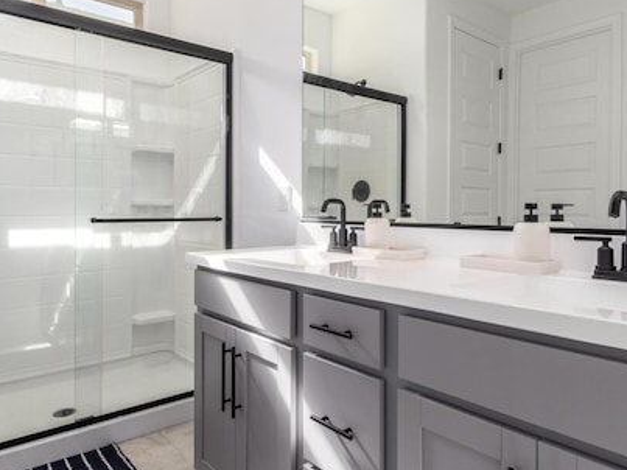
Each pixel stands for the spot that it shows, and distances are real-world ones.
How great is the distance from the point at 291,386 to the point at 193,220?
152 centimetres

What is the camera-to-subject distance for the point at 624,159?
1.21 meters

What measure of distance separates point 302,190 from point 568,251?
1.17 metres

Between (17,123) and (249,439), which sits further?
(17,123)

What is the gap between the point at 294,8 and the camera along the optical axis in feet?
7.08

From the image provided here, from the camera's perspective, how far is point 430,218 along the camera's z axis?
65.1 inches

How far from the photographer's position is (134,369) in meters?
2.51

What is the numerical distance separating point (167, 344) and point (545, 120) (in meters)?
2.23

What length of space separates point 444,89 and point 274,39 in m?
1.09

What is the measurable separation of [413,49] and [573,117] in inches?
24.5

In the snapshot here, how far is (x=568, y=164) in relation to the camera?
4.34 ft

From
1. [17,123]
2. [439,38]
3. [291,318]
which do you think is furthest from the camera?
[17,123]

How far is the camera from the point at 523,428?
83 cm

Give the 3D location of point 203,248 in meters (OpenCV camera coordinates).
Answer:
(-0.64, 0.07, 2.61)

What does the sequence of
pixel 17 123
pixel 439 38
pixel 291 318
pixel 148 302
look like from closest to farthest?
pixel 291 318
pixel 439 38
pixel 17 123
pixel 148 302

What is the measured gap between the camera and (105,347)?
8.03 ft

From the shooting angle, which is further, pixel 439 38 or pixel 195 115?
pixel 195 115

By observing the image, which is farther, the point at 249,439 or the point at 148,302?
the point at 148,302

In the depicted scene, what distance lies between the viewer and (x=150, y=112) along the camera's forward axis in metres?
2.43

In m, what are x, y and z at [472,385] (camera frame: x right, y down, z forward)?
(0.29, 0.28, 0.89)

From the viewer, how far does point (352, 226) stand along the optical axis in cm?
195

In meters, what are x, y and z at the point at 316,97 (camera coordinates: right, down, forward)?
(0.01, -0.64, 2.09)

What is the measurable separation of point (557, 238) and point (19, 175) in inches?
95.3
